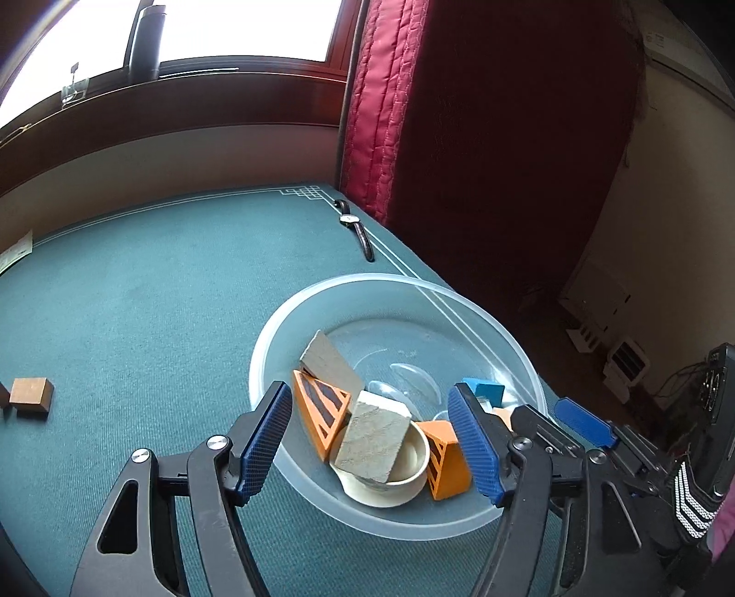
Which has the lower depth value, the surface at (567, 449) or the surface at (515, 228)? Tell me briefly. The surface at (567, 449) is closer to the camera.
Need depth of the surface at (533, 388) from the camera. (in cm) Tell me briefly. About 20.5 cm from the camera.
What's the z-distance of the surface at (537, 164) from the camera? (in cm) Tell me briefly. It's 55.5 cm away.
